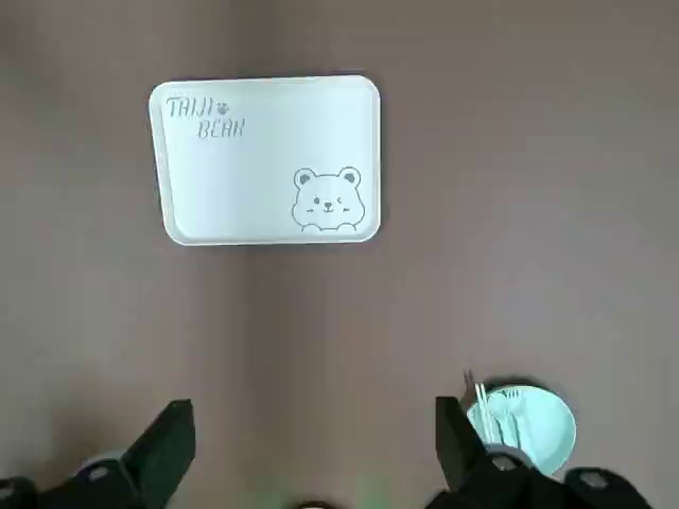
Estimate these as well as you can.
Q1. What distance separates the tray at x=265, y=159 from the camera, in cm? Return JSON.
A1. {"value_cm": 56.5}

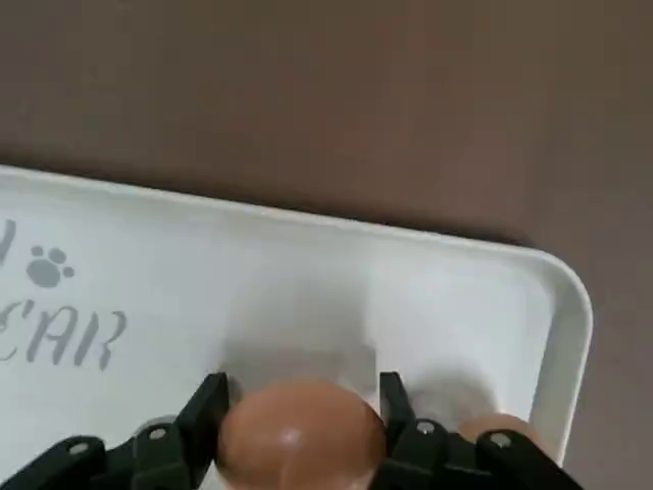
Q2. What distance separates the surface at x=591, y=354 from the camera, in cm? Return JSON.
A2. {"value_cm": 17.4}

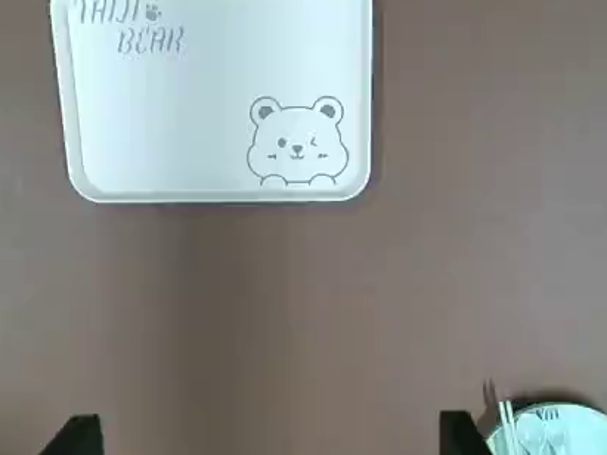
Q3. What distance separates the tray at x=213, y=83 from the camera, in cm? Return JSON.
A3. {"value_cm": 56.2}

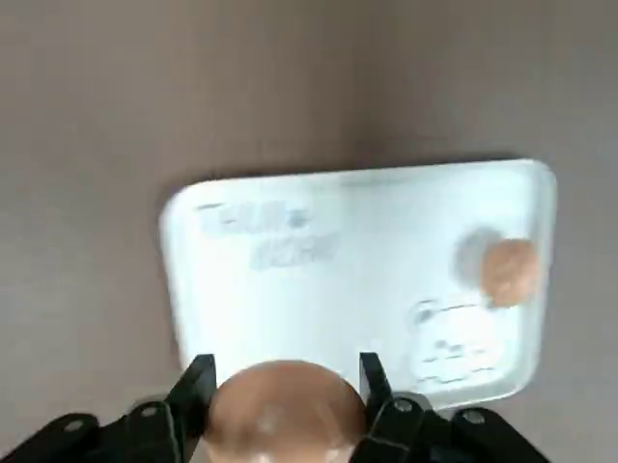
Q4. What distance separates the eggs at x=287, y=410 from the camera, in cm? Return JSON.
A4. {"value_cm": 12.6}

